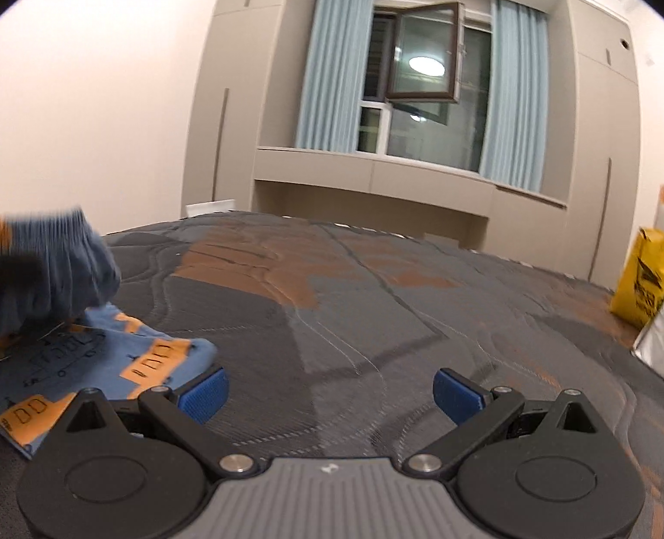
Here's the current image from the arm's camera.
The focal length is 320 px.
**Is the surface at (299, 164) more than 4 metres from where the picture was taken?
A) No
B) Yes**
A

**Is the surface at (312, 264) nearer to the point the photo was taken from than the surface at (272, 102)?
A) No
B) Yes**
B

**How far does the camera sit from the surface at (96, 129)?
A) 0.61 metres
B) 1.22 metres
C) 0.31 metres
D) 0.15 metres**
B

